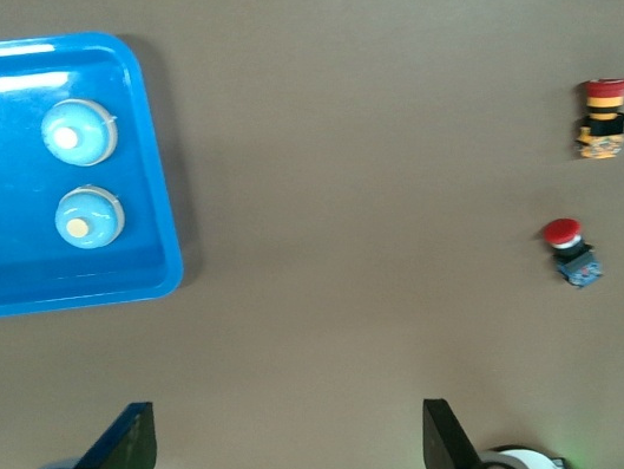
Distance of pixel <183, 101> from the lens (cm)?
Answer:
In this image, the depth of pixel <183, 101> is roughly 45.9 cm.
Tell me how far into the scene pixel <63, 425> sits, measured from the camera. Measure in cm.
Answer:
Pixel <63, 425> appears at a camera distance of 58.2 cm.
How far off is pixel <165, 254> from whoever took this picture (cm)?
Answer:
In this image, the depth of pixel <165, 254> is roughly 48.0 cm.
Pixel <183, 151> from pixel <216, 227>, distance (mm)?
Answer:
distance from pixel <183, 151> to pixel <216, 227> is roughly 87 mm
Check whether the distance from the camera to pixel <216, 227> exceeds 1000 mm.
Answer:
no
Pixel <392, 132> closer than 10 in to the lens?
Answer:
no
